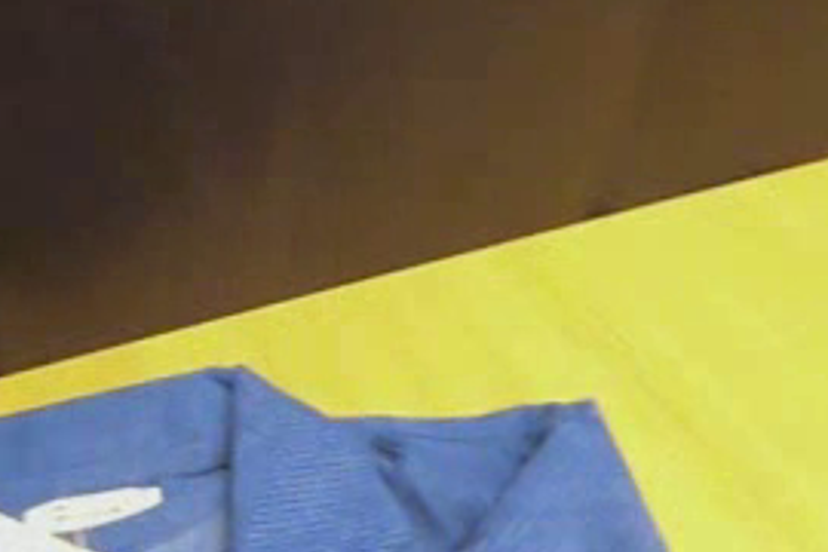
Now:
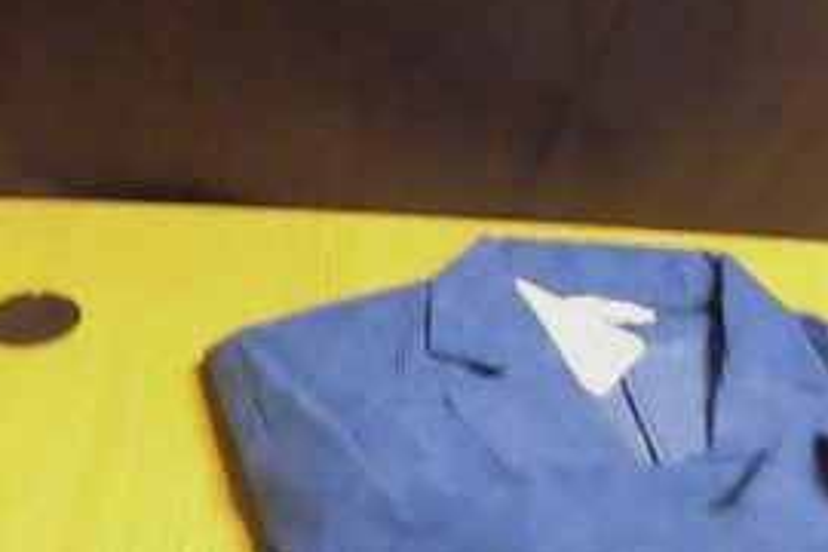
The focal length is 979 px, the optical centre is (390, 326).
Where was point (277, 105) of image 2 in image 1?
out of view
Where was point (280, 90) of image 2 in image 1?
out of view
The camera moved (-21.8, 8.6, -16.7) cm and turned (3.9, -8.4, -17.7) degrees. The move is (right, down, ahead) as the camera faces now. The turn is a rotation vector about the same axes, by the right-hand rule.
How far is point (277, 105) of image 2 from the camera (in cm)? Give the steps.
In image 1: out of view, so can't triangulate
Depth by eye ≈ 56.8 cm
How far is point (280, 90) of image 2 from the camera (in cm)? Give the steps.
In image 1: out of view, so can't triangulate
Depth by eye ≈ 55.9 cm
